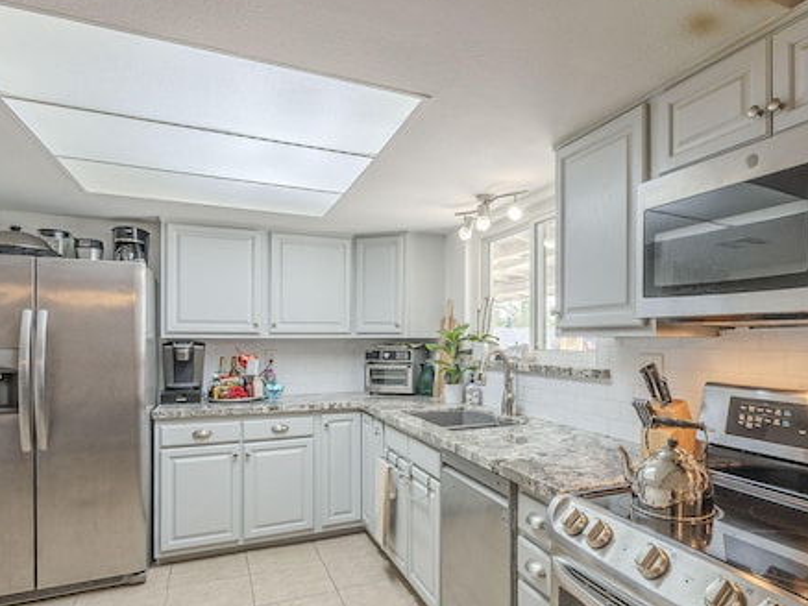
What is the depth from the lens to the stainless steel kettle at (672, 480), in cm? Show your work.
Opposite edges: (626, 480), (711, 480)
Actual size across the view: about 20.9 cm
Size in pixels = 711 - 626 = 85 px
Focal length: about 540 px
Distance = focal length * actual size / size in pixels = 540 * 20.9 / 85 = 132.8 cm
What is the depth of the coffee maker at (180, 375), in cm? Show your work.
Opposite edges: (182, 339), (182, 403)
Actual size across the view: about 39.7 cm
Size in pixels = 403 - 339 = 64 px
Distance = focal length * actual size / size in pixels = 540 * 39.7 / 64 = 335.0 cm
